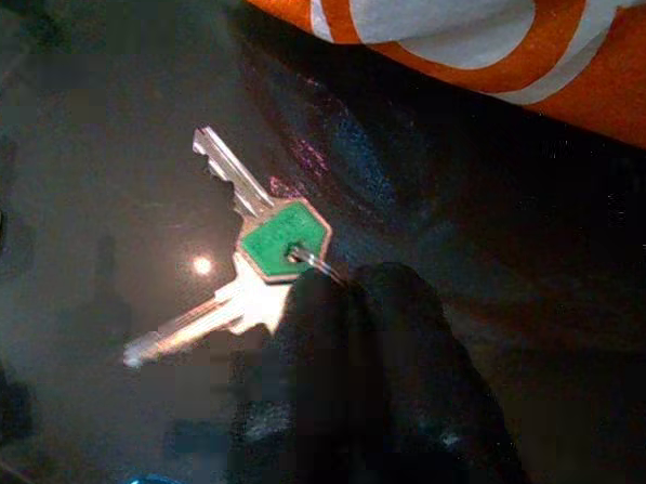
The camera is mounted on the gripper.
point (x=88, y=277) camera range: 114 mm
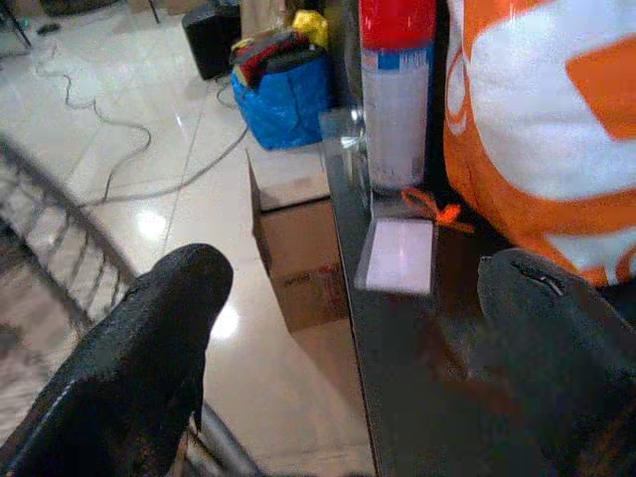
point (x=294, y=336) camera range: 925 mm
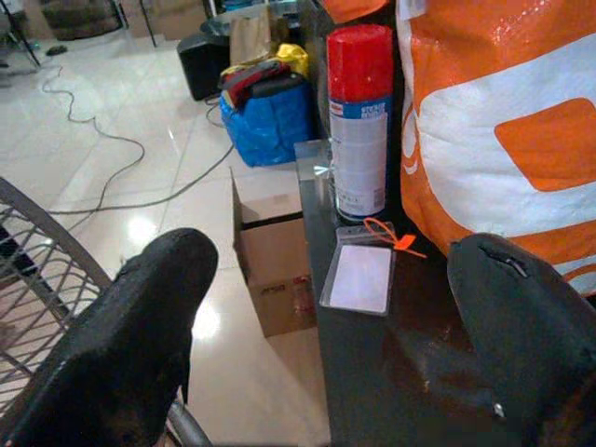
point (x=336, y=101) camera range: 361 mm
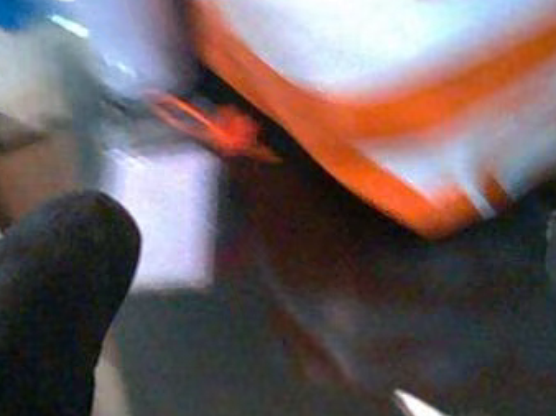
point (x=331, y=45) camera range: 236 mm
